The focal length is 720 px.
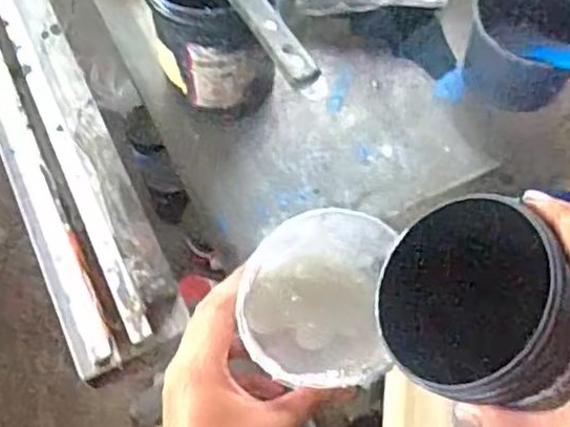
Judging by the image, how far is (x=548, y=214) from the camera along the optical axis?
365 millimetres

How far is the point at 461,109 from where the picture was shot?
0.676 metres

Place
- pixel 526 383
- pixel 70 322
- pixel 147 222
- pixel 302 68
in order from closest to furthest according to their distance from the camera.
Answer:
pixel 526 383
pixel 302 68
pixel 70 322
pixel 147 222

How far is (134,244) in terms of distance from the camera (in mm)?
607

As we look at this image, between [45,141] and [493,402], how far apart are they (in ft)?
1.413

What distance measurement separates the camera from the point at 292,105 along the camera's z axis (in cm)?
66.7

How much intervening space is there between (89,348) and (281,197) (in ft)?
0.677

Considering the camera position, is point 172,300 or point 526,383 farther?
point 172,300

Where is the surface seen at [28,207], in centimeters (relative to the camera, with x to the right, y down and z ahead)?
(-22.0, -0.6, 60.8)

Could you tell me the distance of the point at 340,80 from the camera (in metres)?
0.679

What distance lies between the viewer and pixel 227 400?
0.423 meters

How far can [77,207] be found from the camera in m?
0.593

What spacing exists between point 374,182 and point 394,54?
0.138 metres

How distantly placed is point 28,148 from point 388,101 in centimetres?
33.3

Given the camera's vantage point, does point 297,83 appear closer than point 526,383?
No

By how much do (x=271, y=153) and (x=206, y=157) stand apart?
5.9 centimetres

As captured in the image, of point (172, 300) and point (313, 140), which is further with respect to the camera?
point (313, 140)

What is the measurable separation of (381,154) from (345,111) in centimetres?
5.3

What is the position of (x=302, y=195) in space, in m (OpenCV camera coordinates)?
(0.015, -0.016, 0.634)

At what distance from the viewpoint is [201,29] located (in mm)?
541

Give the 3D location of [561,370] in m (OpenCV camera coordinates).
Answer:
(0.134, 0.076, 0.367)

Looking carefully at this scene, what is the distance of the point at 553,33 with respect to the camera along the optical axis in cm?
62.3

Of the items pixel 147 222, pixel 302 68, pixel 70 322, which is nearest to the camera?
pixel 302 68
